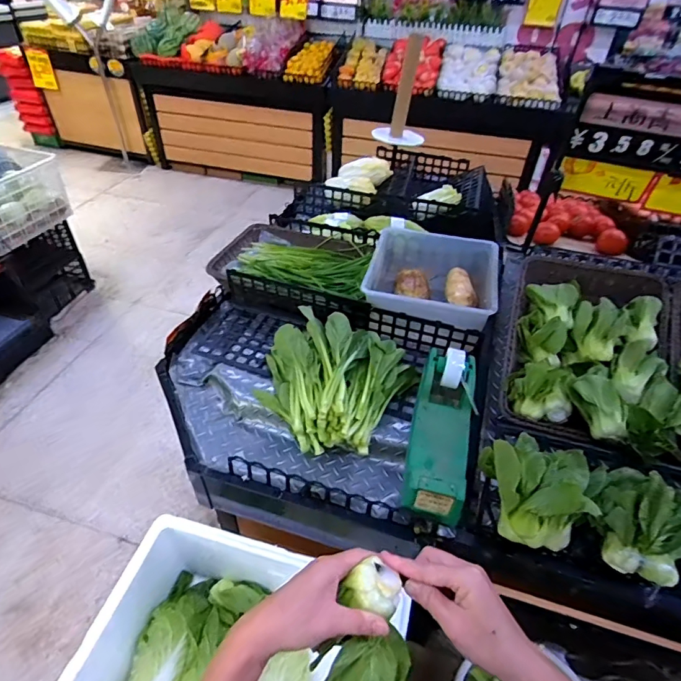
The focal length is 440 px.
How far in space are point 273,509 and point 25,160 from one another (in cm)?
230.9

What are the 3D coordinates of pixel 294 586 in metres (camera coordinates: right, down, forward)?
(-0.041, 0.222, 0.400)

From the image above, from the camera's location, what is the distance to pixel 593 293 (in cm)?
101.8

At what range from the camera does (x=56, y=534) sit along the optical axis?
5.109 ft

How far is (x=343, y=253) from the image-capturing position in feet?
4.189

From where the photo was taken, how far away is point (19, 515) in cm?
159.9

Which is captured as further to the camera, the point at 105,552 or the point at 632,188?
the point at 105,552

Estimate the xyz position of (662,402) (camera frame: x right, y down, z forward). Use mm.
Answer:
(582, 112, 801)

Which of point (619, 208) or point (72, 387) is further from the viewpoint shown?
point (72, 387)

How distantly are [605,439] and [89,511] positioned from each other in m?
1.676

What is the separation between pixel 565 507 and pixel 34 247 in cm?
255.6

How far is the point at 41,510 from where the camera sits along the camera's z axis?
5.280 feet

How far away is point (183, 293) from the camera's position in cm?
249.8

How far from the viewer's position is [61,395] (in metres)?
1.987

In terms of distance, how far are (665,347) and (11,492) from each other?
6.879ft

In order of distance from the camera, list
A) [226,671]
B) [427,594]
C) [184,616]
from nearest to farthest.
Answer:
[226,671] < [427,594] < [184,616]

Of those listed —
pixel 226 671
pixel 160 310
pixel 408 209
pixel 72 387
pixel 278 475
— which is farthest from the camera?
pixel 160 310

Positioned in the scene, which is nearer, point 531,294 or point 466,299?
point 531,294

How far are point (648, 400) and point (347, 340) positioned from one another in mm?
572

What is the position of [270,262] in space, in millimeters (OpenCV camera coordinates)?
(-193, -213, 1213)

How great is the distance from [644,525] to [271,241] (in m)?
1.097

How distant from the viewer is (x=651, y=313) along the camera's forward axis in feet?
2.871

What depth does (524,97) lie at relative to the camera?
245.4cm
